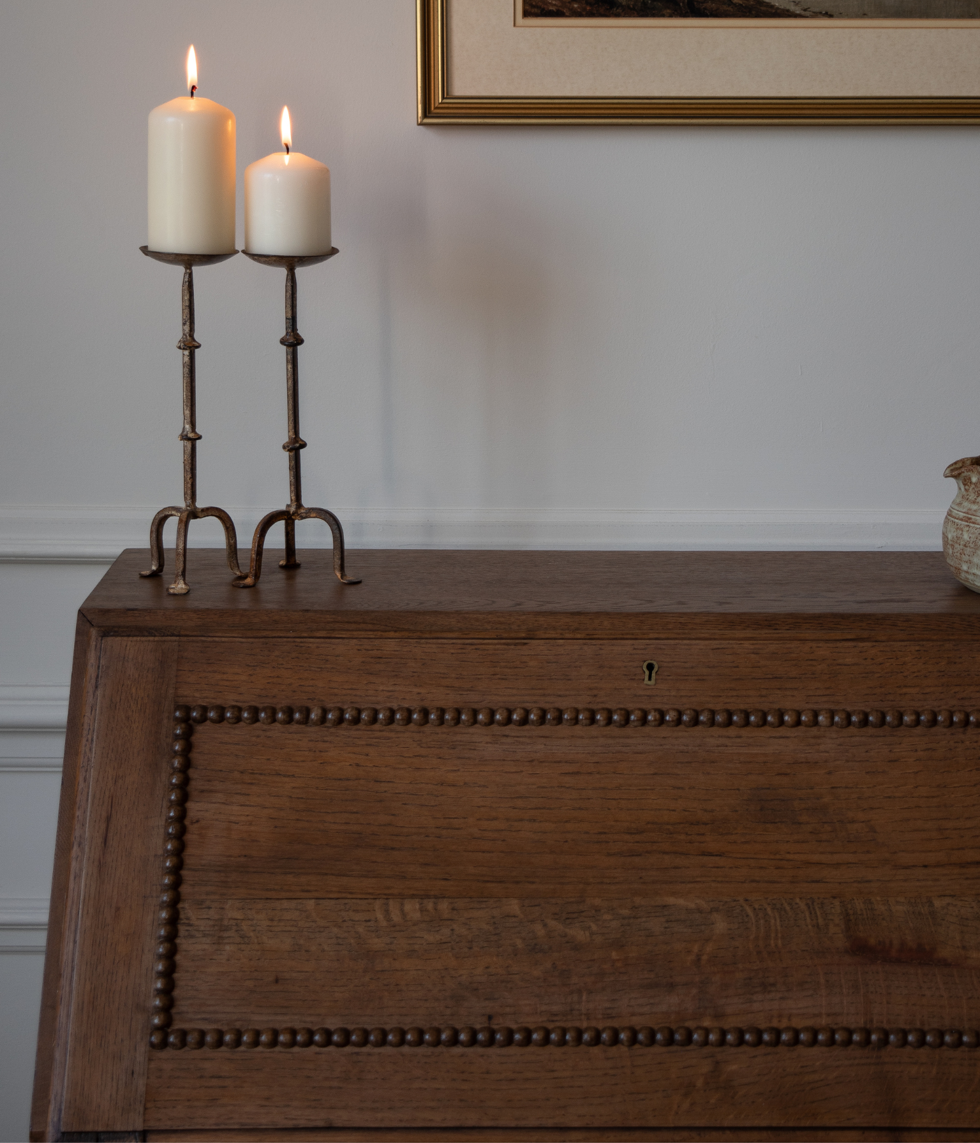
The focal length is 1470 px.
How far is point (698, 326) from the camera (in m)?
1.284
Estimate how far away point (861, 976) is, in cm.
99.6
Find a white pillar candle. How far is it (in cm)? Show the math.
Pixel: (193, 174)
Edges: (193, 46), (193, 252)
Apparent size = 252 - 46 = 206 px
Physical size: about 14.4 cm
Distance from the camera = focal length * physical size / apparent size = 1470 * 14.4 / 206 = 102.8 cm
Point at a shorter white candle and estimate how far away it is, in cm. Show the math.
Pixel: (287, 203)
Edges: (285, 108), (288, 254)
Apparent size = sqrt((288 - 285)^2 + (254 - 108)^2) = 146 px
Physical size: about 10.6 cm
Distance from the camera = focal length * physical size / apparent size = 1470 * 10.6 / 146 = 106.7 cm
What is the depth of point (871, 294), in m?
1.280
